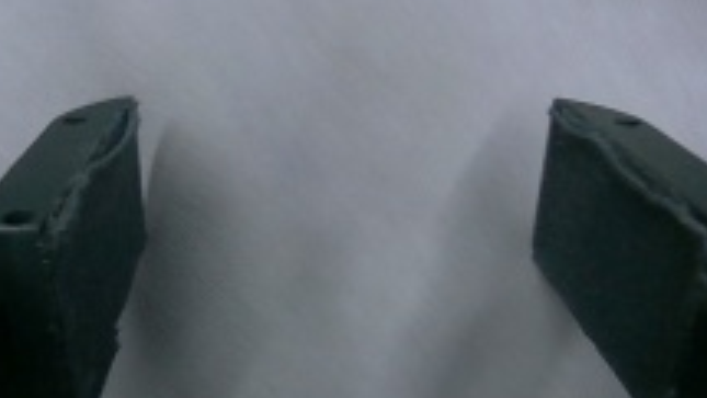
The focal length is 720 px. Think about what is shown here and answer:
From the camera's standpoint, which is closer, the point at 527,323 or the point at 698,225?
the point at 698,225

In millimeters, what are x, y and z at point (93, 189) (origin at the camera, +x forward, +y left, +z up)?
(83, 31, 1)

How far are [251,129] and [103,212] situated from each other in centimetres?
5.2

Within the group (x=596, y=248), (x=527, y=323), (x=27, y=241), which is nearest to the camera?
(x=27, y=241)

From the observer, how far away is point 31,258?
0.235ft

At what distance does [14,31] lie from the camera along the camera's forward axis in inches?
5.32

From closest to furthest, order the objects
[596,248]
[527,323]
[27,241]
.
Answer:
[27,241] < [596,248] < [527,323]

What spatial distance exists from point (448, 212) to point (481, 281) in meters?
0.01

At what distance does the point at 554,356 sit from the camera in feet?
0.41

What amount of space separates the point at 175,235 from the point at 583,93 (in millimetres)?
85

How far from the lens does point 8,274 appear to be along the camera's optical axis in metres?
0.07

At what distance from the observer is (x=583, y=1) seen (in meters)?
0.15

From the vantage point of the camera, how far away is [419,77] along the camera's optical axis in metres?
0.14

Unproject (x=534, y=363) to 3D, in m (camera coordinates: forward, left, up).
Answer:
(0.129, -0.031, -0.029)

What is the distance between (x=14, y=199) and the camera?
0.08 m

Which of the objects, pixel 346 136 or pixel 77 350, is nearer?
pixel 77 350

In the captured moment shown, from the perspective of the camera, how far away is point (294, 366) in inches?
4.90

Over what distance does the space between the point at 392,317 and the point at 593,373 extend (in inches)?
1.34

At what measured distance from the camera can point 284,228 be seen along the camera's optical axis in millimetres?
131

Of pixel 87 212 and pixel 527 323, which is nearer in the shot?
pixel 87 212

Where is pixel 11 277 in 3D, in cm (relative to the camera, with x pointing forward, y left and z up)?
(7.2, 3.6, -0.8)

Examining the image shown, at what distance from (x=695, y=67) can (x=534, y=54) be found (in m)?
0.03

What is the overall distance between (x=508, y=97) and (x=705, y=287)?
2.85 inches
